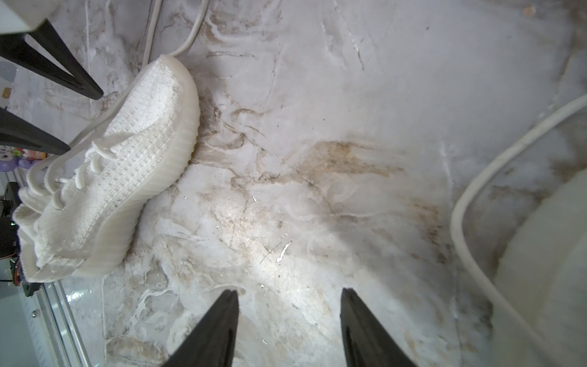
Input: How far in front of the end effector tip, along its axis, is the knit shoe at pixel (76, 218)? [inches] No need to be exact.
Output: about 3 in
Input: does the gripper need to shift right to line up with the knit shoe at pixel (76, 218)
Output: no
